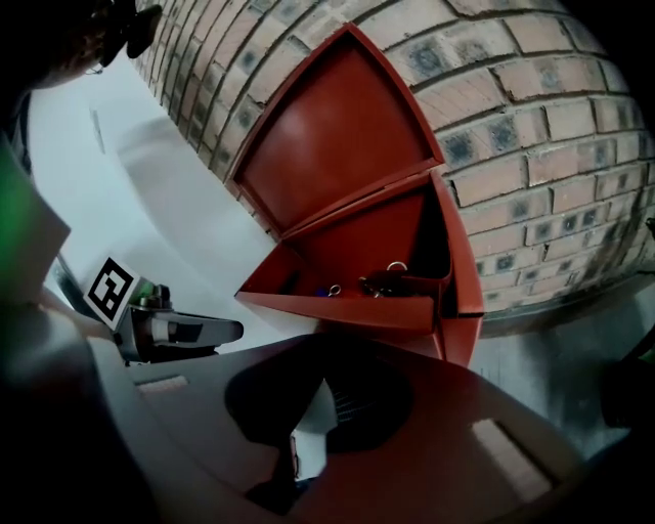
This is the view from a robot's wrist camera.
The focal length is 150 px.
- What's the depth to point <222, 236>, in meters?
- 0.342 meters
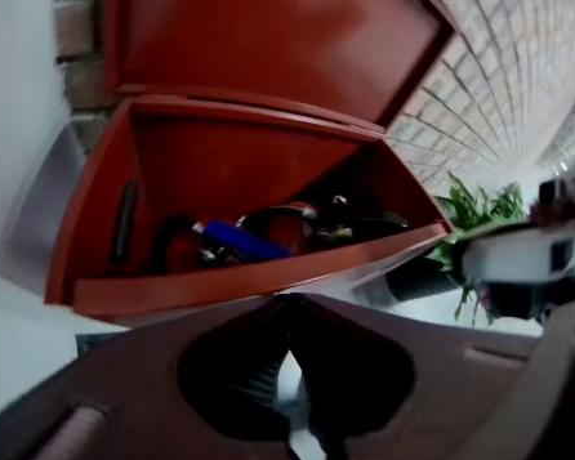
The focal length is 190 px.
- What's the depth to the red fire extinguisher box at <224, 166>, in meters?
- 0.240 meters
